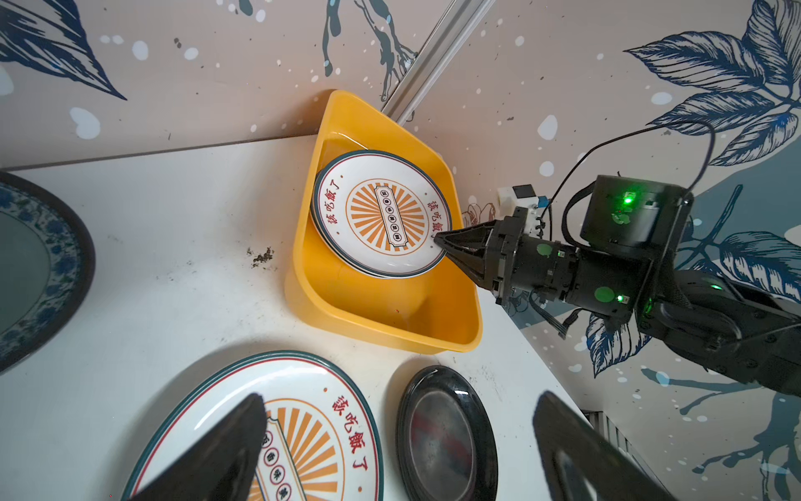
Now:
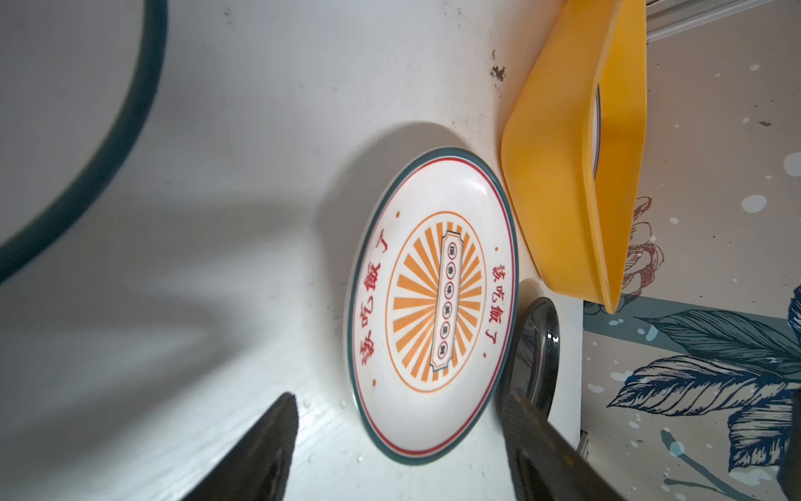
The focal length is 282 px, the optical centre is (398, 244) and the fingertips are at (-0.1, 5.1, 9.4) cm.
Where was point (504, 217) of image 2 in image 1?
[314, 365]
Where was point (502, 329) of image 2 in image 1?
[369, 450]
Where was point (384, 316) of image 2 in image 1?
out of view
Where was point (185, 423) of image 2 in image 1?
out of view
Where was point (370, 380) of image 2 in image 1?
out of view
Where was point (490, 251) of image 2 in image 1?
[319, 395]
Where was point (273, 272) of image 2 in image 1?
out of view
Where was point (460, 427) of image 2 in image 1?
out of view
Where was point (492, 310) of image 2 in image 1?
[351, 440]
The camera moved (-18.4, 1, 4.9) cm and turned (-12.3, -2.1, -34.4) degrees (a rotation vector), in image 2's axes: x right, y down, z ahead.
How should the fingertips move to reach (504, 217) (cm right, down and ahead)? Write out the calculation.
In image 1: (314, 365)
Lens distortion: small
Without the rotation = (314, 365) rotated by (12.3, 2.1, 34.4) degrees = (295, 241)
Parallax in x = 295 − 504 = -209 px
Pixels from centre = 295 − 398 = -103 px
Depth = (focal length × move right − pixels from centre × move ahead) ÷ parallax = (282 × (-18.4) − (-103) × 4.9) ÷ (-209) = (-5188.8 − (-504.7)) ÷ (-209) = -4684.1 ÷ (-209) = 22.4 cm
Right of the camera = (x − centre x) × depth ÷ focal length = (504 − 398) × 22.4 ÷ 282 = 8.4 cm
Down from the camera = (y − centre y) × depth ÷ focal length = (217 − 244) × 22.4 ÷ 282 = -2.1 cm
Offset = (right, down, depth) − fingertips = (8.4, -2.1, 22.4) − (-0.1, 5.1, 9.4) = (8.5, -7.2, 13.0) cm
Between the fingers? no
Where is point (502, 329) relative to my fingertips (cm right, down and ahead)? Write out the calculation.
In image 1: (369, 450)
Lens distortion: small
Without the rotation = (369, 450) rotated by (12.3, 2.1, 34.4) degrees = (299, 329)
Parallax in x = 299 − 502 = -203 px
Pixels from centre = 299 − 398 = -99 px
Depth = (focal length × move right − pixels from centre × move ahead) ÷ parallax = (282 × (-18.4) − (-99) × 4.9) ÷ (-203) = (-5188.8 − (-485.1)) ÷ (-203) = -4703.7 ÷ (-203) = 23.2 cm
Right of the camera ≈ 8.6 cm
Down from the camera ≈ 6.5 cm
Offset = (right, down, depth) − fingertips = (8.6, 6.5, 23.2) − (-0.1, 5.1, 9.4) = (8.7, 1.4, 13.8) cm
Between the fingers? no
